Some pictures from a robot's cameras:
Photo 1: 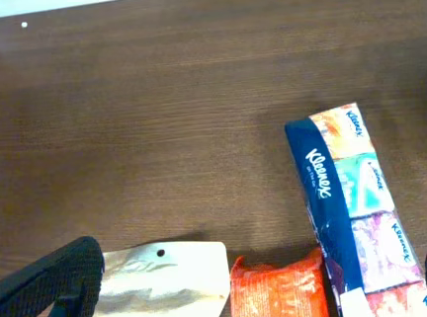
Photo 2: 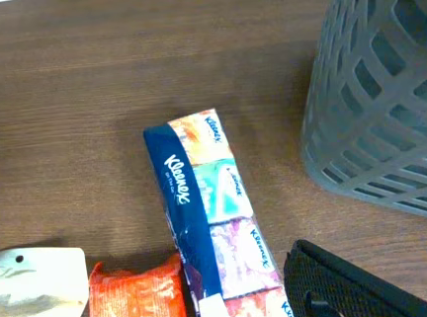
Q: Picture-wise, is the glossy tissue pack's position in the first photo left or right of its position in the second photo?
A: Right
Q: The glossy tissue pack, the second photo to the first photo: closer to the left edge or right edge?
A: Right edge
